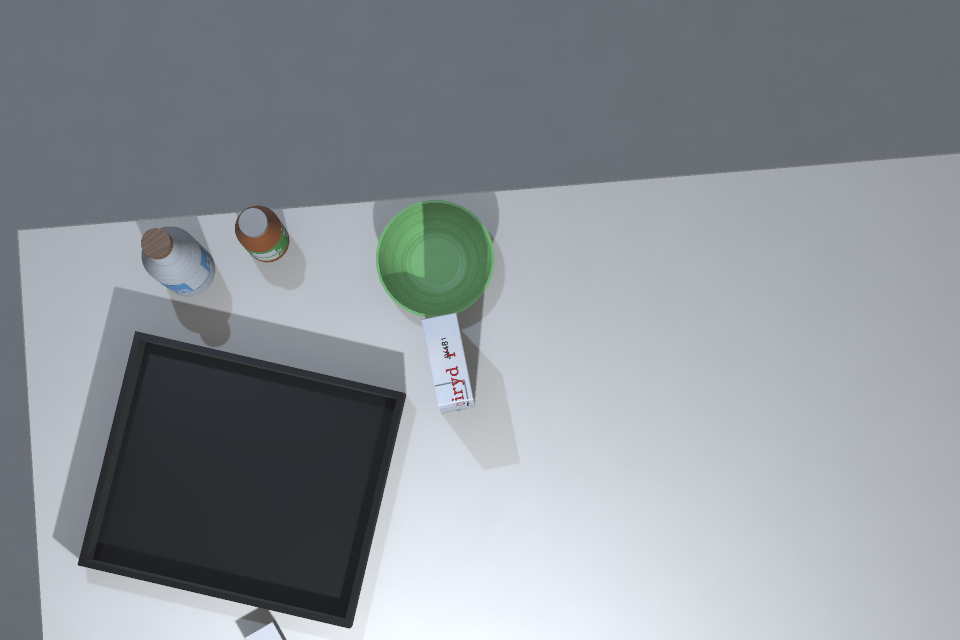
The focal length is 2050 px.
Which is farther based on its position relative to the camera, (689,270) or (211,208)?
(211,208)

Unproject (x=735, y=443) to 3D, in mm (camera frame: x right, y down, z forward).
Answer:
(283, 137, 2273)

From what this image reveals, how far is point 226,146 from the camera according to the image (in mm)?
3218

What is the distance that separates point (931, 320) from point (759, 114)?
3.254 feet

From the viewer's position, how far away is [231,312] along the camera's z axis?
2288 millimetres

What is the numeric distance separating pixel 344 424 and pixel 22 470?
41.85 inches

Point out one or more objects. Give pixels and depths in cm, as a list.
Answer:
- box [448, 363]: 211.7 cm

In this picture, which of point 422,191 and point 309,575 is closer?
point 309,575

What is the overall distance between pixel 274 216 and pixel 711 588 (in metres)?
0.629

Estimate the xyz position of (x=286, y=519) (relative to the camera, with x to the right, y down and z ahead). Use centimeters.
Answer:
(-21.4, 22.0, 226.3)

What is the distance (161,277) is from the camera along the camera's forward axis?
7.030 feet

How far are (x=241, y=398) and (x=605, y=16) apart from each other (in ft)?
3.961

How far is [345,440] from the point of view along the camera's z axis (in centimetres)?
227.1

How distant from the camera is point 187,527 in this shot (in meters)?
2.262

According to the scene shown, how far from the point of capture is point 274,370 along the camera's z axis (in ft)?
7.405

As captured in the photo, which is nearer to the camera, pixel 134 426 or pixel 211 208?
pixel 134 426

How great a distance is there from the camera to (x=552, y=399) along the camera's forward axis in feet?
7.473

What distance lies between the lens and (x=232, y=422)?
227.3cm
